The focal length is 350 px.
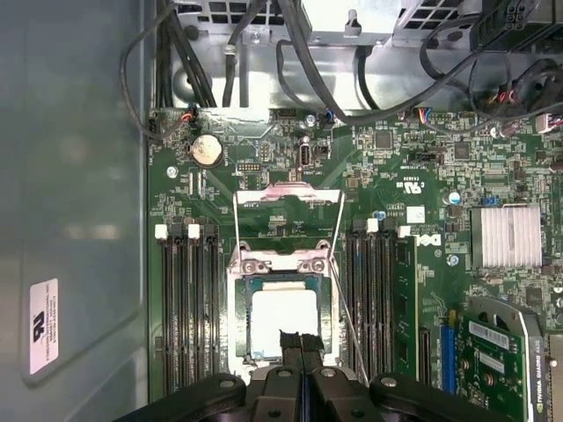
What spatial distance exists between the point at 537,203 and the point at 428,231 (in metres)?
0.09

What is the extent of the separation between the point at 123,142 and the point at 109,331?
4.08 inches

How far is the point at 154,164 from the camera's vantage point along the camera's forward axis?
236mm

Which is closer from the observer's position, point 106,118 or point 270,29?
point 106,118

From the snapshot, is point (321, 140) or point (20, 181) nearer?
point (20, 181)

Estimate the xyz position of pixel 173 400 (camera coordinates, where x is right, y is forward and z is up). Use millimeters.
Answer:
(-28, 91, -49)

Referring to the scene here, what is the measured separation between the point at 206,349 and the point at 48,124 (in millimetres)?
169

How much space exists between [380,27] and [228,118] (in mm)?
115

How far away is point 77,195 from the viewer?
148 millimetres

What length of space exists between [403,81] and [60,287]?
257 millimetres

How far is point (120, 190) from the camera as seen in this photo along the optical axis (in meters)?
0.19

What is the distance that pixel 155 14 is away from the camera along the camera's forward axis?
0.23 m

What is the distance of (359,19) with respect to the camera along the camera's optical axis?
0.16 meters

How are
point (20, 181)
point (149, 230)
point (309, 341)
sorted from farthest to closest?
point (149, 230), point (309, 341), point (20, 181)

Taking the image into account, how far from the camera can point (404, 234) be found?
22.6 cm

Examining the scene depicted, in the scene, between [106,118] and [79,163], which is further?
[106,118]

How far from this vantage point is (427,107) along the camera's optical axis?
0.23 metres

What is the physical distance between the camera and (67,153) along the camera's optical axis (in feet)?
0.45

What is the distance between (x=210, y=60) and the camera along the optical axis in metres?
0.26

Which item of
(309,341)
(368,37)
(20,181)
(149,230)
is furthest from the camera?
(149,230)

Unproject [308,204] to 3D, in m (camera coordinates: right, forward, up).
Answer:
(0.020, 0.243, 0.008)

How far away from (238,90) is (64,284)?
0.18m

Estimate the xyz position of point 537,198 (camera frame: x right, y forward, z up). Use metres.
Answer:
(0.190, 0.254, 0.013)
